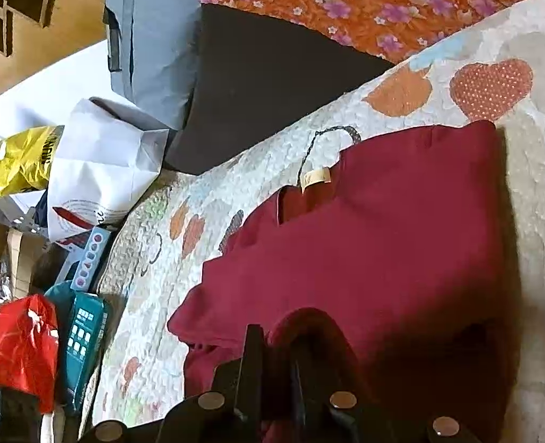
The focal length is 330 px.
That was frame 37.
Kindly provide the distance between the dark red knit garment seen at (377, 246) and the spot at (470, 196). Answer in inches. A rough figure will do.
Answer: 3 inches
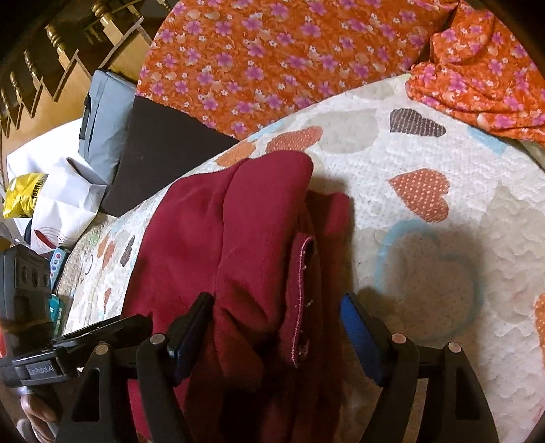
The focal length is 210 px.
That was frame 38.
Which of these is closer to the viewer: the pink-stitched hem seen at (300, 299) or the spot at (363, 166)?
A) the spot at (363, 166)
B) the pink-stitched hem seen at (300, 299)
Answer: B
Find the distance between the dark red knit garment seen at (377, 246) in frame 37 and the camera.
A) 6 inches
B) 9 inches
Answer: B
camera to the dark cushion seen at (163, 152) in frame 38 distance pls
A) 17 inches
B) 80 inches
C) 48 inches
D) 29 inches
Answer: A
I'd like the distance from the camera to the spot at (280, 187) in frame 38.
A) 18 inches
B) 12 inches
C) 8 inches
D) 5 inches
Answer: D
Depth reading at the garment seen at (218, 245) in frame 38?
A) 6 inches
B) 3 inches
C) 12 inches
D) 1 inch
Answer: A
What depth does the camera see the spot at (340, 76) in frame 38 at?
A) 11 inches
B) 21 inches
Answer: A
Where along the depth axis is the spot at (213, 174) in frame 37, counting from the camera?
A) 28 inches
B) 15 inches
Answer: A
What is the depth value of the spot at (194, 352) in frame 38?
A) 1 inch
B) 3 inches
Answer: B
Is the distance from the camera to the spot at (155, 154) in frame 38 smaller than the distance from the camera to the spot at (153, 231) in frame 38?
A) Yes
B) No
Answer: B
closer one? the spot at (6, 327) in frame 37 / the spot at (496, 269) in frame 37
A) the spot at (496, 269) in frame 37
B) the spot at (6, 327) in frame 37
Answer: A
